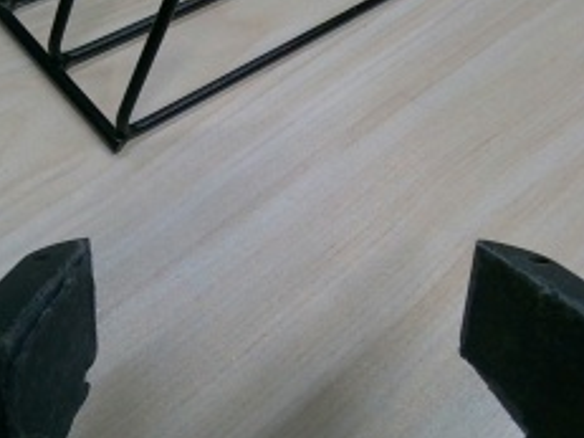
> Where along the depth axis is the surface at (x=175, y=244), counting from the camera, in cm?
14
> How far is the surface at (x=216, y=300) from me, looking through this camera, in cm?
13
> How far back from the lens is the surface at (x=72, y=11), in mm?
173
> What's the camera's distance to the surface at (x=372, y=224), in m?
0.15
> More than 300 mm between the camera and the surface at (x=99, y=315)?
nope
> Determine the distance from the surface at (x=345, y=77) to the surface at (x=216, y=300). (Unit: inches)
3
